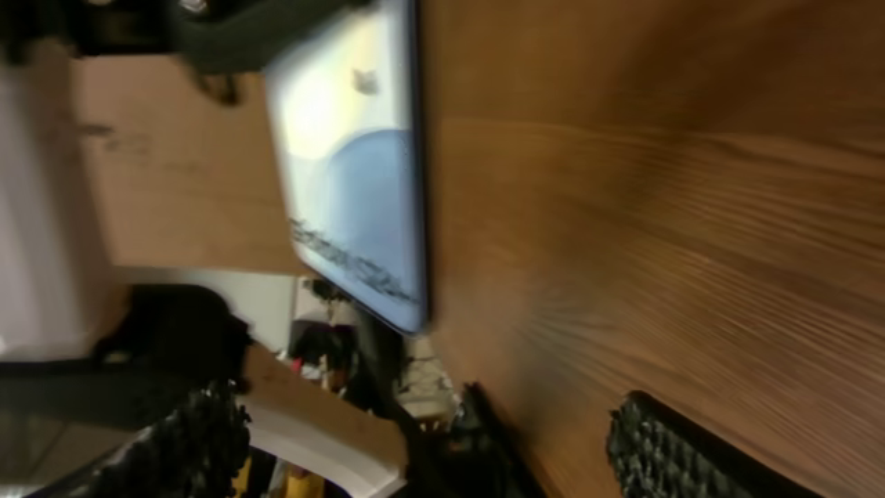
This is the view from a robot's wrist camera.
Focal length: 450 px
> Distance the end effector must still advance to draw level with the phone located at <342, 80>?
3.9 centimetres
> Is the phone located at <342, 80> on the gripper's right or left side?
Left
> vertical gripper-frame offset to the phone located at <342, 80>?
Up 6.3 centimetres
